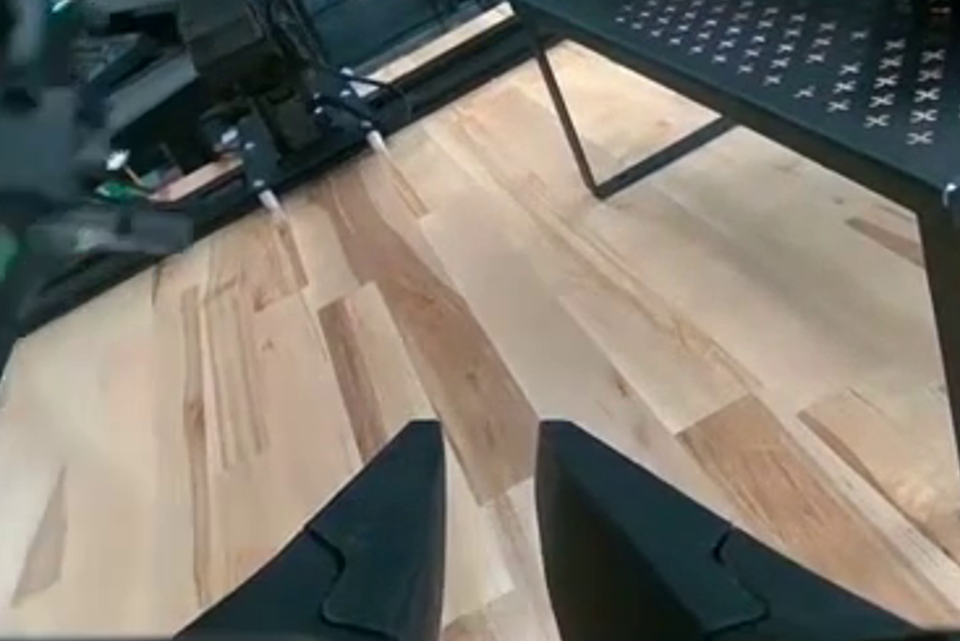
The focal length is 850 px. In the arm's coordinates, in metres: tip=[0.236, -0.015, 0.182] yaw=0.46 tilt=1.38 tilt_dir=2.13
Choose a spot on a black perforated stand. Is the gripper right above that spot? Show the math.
Black perforated stand: at (945, 98)
Spot straight below the gripper: below the picture
Gap right in the picture ≈ 0.118 m
Gap up in the picture ≈ 0.142 m
Picture right, in the arm's axes = (cos(yaw), sin(yaw)) = (cos(0.46), sin(0.46)) = (0.896, 0.444)
Picture up, in the arm's axes = (-sin(yaw), cos(yaw)) = (-0.444, 0.896)
Move = gap right × picture right + gap up × picture up = 0.118 × (0.896, 0.444) + 0.142 × (-0.444, 0.896) = (0.043, 0.180) m
Goal = tip + move = (0.236, -0.015) + (0.043, 0.180) = (0.279, 0.165) m
Distance to move = √(0.043² + 0.180²) = 0.185 m
Lined up (within 0.02 m)? 0.185 ≥ 0.02, so no
